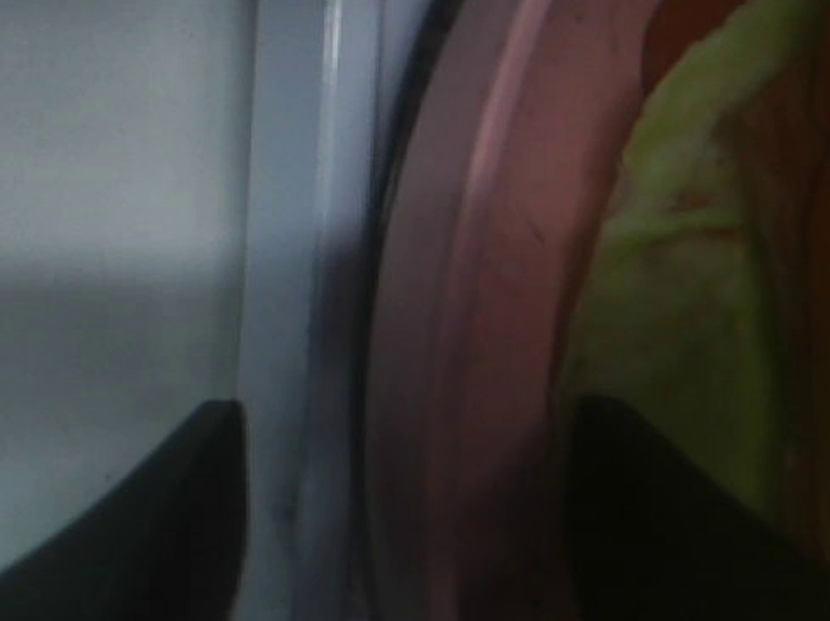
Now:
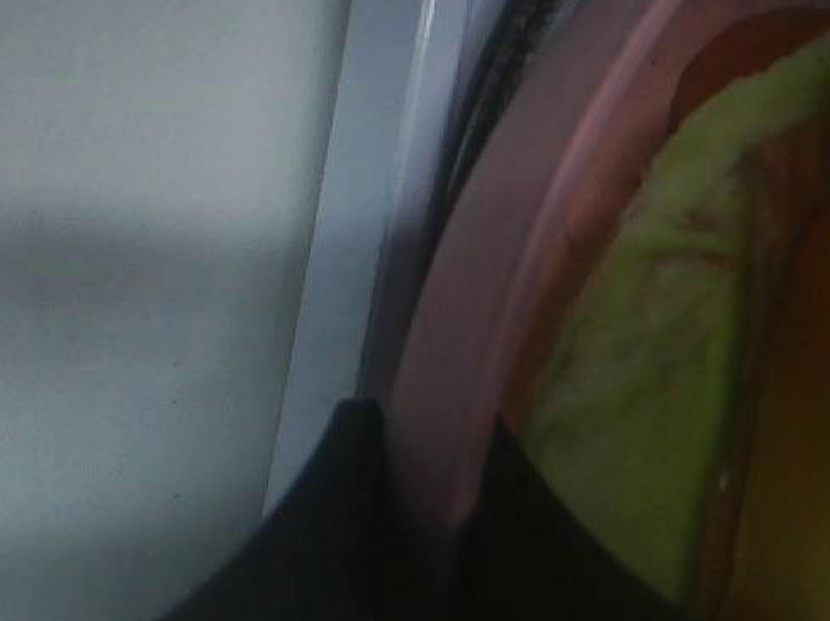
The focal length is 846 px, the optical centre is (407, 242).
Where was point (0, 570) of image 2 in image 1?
out of view
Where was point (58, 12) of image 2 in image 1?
out of view
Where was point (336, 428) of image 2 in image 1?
on the gripper
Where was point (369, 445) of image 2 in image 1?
on the gripper
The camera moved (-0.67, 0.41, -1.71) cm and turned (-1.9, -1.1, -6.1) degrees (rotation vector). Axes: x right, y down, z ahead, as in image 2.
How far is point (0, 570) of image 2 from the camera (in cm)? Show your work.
Match in image 1: out of view, so can't triangulate
Depth ~ 16.5 cm
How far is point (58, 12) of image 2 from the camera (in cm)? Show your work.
Match in image 1: out of view, so can't triangulate
Depth ~ 15.4 cm
